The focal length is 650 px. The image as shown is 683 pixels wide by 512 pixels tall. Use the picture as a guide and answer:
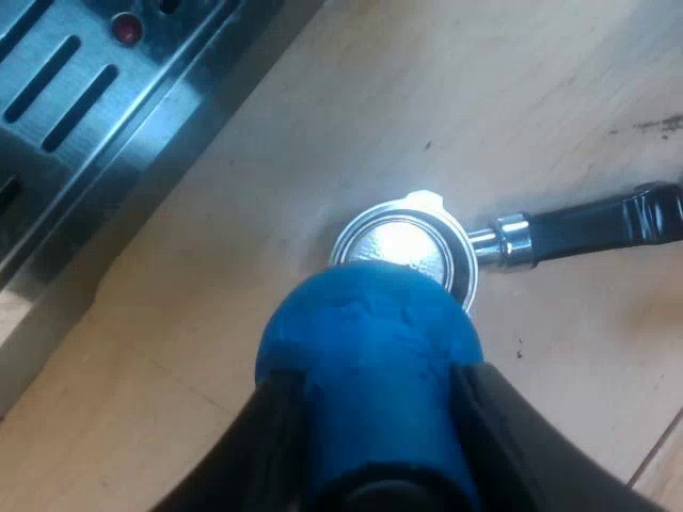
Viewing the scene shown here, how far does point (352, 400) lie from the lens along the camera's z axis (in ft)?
0.335

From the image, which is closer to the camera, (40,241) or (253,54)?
(40,241)

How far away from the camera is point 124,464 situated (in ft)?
0.901

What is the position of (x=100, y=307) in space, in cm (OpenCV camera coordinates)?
(-10.5, 1.5, 27.4)

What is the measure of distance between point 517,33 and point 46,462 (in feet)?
0.924

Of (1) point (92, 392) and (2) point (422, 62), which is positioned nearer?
(1) point (92, 392)

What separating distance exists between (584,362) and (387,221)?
0.122 metres

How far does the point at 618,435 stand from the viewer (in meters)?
0.310

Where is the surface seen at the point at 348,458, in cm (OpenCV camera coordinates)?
(0.0, 2.6, 9.0)

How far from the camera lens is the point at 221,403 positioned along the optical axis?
0.281m

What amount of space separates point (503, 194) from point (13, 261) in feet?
0.675

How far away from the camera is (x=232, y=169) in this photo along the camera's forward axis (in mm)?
284

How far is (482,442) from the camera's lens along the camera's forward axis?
0.289ft

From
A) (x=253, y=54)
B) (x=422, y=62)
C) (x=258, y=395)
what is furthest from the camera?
(x=422, y=62)

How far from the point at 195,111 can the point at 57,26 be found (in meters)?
0.052

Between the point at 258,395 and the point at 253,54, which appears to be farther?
the point at 253,54

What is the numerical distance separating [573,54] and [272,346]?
0.244m

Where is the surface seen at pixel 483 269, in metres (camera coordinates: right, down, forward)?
(0.062, -0.001, 0.301)

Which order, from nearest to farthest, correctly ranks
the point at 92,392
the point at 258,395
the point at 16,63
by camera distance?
the point at 258,395 < the point at 16,63 < the point at 92,392

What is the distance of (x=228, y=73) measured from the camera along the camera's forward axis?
0.236 meters

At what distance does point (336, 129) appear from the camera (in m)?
0.292

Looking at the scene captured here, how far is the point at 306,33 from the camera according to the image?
29.0 cm

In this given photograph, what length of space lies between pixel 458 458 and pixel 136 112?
7.12 inches
